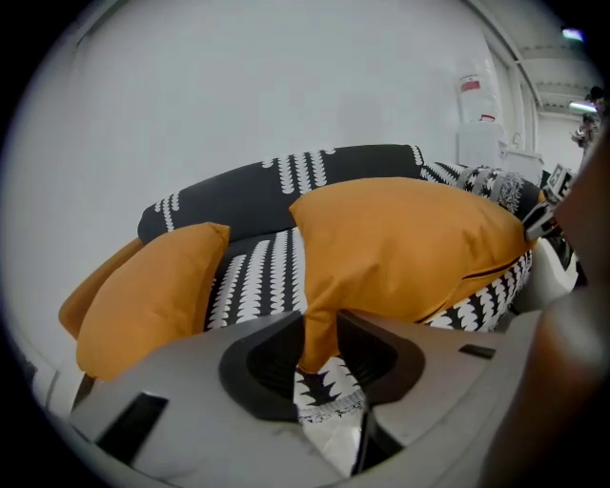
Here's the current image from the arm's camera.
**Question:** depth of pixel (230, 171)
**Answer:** 0.485 m

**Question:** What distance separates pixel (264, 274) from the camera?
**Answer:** 0.288 m

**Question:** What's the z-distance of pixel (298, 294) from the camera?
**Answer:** 0.216 m

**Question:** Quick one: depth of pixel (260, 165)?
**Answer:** 0.487 m

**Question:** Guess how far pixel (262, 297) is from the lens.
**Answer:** 0.229 m

